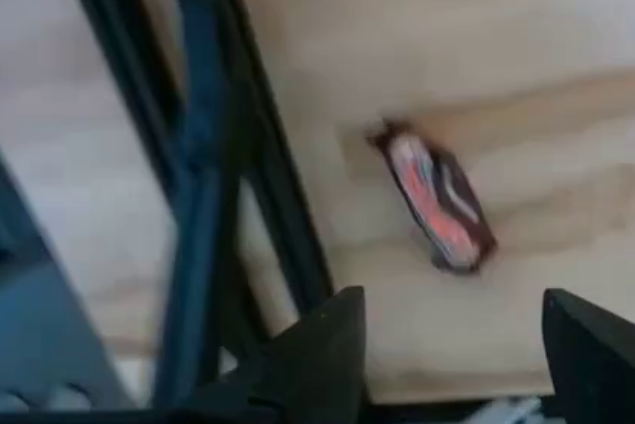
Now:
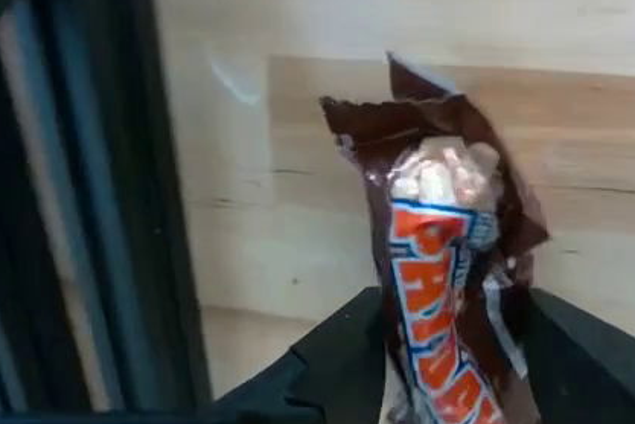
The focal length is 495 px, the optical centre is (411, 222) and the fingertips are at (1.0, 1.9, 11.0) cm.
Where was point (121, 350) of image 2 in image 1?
[301, 277]
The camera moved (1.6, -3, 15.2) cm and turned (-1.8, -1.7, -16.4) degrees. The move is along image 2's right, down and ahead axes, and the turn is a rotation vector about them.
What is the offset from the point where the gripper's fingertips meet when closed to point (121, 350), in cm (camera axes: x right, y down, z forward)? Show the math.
Same point in image 1: (301, 277)
Lens distortion: small
Without the rotation = (301, 277) rotated by (1.8, 1.7, 16.4) degrees = (308, 230)
Parallax in x = 308 - 121 = 187 px
Pixels from centre = 308 - 411 = -103 px
Depth = (focal length * move right - pixels from centre * move ahead) / parallax = (495 * 1.6 - (-103) * 15.2) / 187 = (792 - (-1565.6)) / 187 = 2357.6 / 187 = 12.6 cm
Right of the camera = (x - centre x) * depth / focal length = (121 - 411) * 12.6 / 495 = -7.4 cm
Down from the camera = (y - centre y) * depth / focal length = (350 - 222) * 12.6 / 495 = 3.3 cm
Offset = (right, down, depth) - fingertips = (-7.4, 3.3, 12.6) - (1.0, 1.9, 11.0) = (-8.4, 1.4, 1.6) cm
Between the fingers? no
